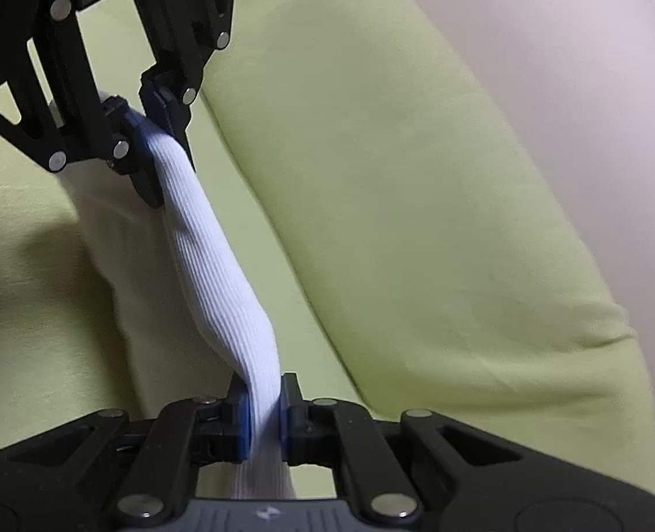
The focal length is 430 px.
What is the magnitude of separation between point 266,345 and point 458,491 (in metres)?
0.076

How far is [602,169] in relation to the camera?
499 millimetres

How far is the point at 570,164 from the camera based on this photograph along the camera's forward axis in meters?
0.510

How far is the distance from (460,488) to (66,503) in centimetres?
6.0

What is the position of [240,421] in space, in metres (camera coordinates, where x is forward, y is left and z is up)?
(0.096, 0.020, -0.037)

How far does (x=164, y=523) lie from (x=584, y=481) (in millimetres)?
68

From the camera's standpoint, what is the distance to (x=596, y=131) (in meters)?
0.506

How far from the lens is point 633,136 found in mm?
494

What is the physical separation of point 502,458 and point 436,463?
0.015m

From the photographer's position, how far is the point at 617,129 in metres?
0.500

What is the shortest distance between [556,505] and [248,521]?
4.8 centimetres

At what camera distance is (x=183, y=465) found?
64 mm

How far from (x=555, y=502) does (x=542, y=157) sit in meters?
0.564

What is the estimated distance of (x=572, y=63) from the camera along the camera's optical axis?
0.518 metres

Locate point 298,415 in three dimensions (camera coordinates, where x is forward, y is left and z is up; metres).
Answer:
(0.099, 0.006, -0.036)

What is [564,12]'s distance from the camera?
1.676ft

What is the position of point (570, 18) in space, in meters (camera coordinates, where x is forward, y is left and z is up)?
(0.509, -0.388, 0.383)

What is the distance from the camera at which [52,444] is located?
6.5 centimetres
